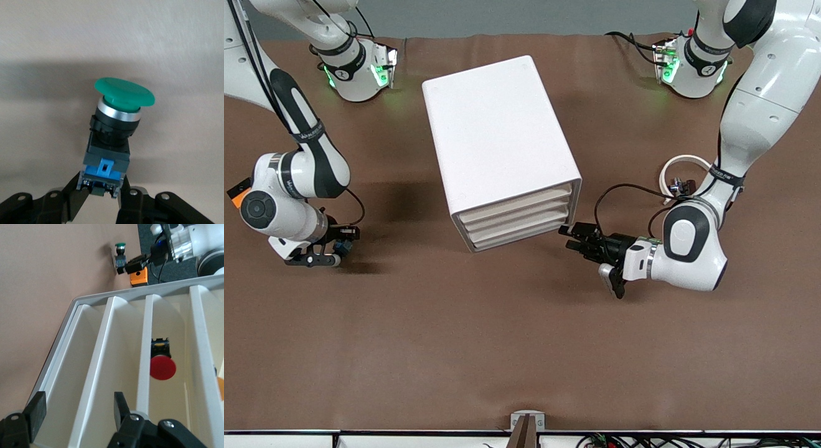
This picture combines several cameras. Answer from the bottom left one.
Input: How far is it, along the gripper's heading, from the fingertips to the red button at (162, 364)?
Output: 8.5 cm.
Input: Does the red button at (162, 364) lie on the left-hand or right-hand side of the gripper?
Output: Right.
